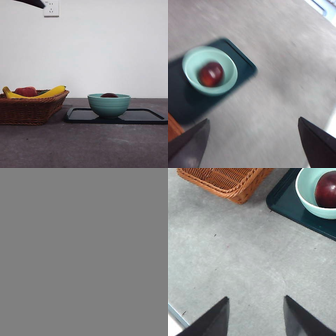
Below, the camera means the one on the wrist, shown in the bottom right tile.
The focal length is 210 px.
[INFO] the plum @ 334,188 relative to gripper: 12.1 cm to the right; 5.0 cm up; 22.8 cm forward.
